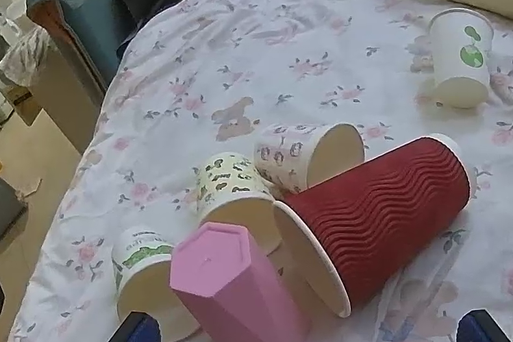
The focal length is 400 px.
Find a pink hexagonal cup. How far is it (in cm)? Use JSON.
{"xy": [239, 298], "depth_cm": 20.2}
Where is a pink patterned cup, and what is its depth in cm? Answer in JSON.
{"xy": [304, 158], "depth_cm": 28.9}
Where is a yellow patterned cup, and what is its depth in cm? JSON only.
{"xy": [234, 190], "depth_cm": 28.1}
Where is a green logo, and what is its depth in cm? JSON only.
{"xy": [473, 56], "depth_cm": 33.2}
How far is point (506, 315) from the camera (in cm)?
23.0
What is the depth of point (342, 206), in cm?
23.3
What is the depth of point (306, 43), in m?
0.514
